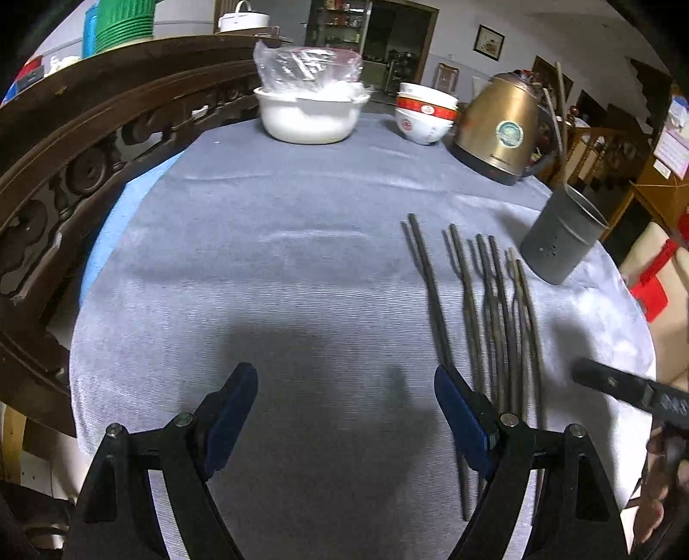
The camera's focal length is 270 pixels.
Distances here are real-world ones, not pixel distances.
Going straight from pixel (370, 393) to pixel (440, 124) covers 46 centimeters.
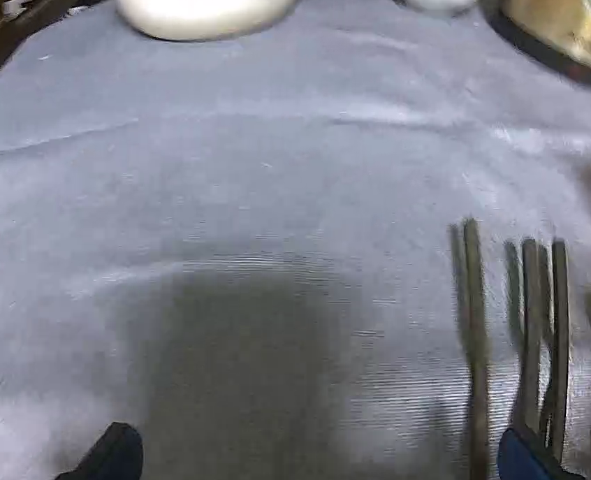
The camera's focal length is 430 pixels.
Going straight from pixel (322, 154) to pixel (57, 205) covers 14 centimeters.
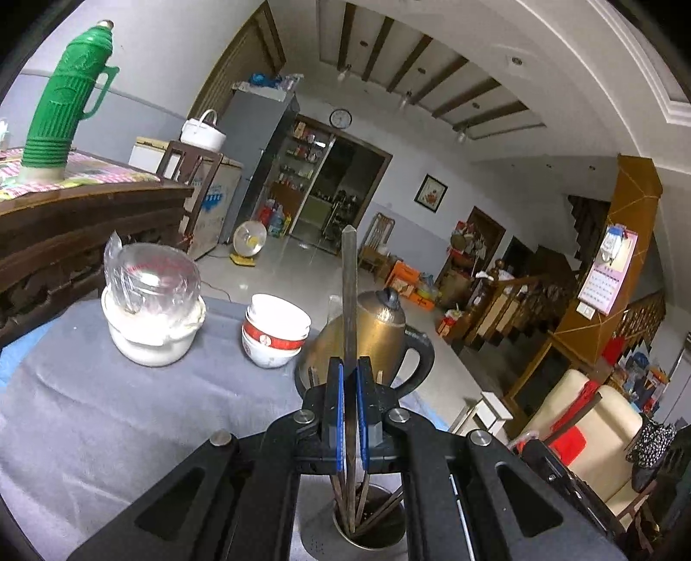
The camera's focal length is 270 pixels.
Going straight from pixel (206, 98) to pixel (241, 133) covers 58 centimeters.
